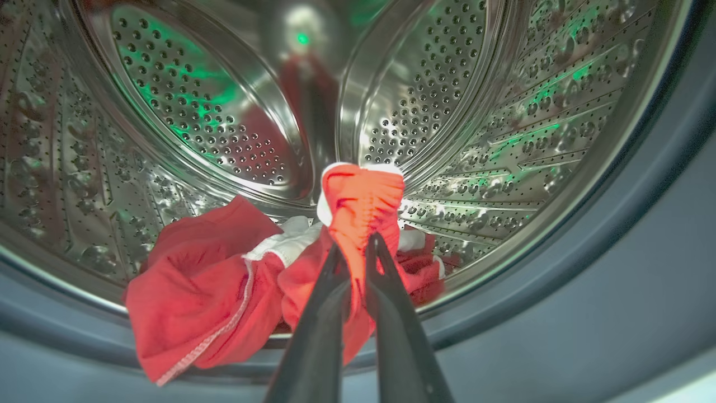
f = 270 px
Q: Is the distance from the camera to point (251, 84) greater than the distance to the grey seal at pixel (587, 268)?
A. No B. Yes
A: B
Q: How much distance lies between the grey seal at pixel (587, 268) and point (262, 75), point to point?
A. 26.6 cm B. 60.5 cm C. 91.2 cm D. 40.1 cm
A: D
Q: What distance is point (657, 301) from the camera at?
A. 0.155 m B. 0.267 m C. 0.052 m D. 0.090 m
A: D
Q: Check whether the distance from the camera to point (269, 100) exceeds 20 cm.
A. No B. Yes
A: B
